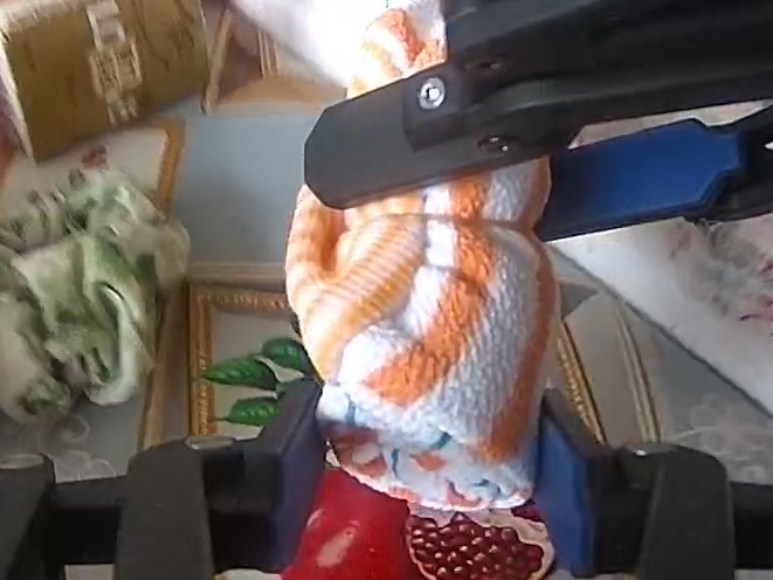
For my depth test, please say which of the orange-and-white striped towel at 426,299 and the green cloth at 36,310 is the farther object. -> green cloth
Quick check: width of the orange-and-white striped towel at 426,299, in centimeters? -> 3.8
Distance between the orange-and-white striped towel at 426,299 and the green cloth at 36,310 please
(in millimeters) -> 114
